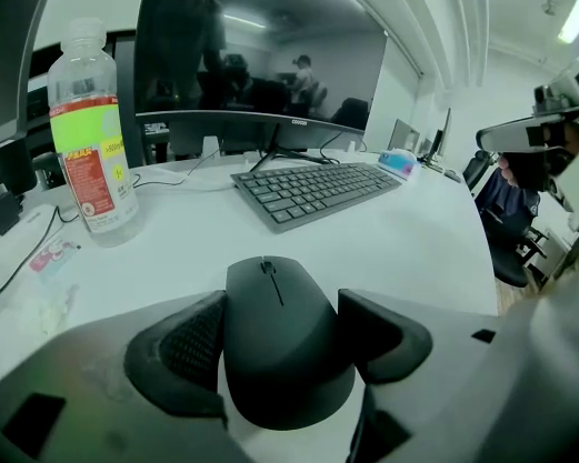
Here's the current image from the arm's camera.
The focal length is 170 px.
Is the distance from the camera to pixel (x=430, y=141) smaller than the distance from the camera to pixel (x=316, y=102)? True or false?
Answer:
false
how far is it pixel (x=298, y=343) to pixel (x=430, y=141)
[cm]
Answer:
distance from pixel (x=298, y=343) to pixel (x=430, y=141) is roughly 294.8 centimetres
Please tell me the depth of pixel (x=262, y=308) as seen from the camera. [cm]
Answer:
In this image, the depth of pixel (x=262, y=308) is roughly 9.8 centimetres.
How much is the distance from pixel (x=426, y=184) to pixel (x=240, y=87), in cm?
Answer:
distance from pixel (x=426, y=184) to pixel (x=240, y=87) is roughly 66.4 centimetres
